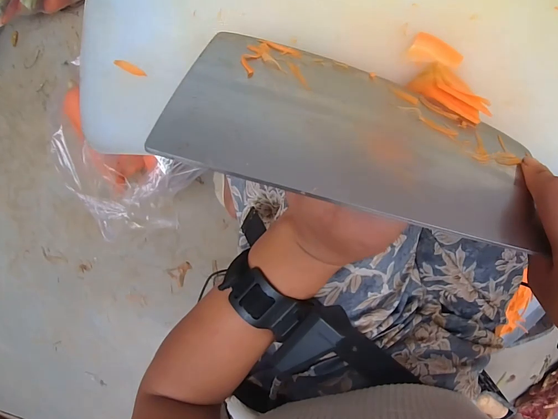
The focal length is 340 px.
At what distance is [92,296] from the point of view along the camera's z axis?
0.753 m

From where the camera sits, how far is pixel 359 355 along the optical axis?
297mm

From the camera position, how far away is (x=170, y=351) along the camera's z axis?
0.858 ft

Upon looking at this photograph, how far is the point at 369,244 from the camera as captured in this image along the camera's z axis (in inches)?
7.03

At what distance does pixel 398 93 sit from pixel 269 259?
0.143 m

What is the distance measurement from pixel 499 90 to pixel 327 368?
0.288m

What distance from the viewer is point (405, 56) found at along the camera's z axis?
18.5 cm

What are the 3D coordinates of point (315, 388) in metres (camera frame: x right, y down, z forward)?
(0.027, 0.176, 0.303)

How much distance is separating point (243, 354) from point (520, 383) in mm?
1550

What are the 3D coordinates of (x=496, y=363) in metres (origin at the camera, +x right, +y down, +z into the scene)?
(0.826, 0.638, 1.052)

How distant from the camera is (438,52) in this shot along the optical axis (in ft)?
0.594

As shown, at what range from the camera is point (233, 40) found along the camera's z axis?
15.2 centimetres

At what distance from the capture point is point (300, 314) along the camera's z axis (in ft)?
0.807

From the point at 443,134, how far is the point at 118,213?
1.400 feet

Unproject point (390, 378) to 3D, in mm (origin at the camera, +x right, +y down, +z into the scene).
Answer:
(99, 164, 286)

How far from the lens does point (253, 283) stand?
0.789 ft

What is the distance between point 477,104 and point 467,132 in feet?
0.081
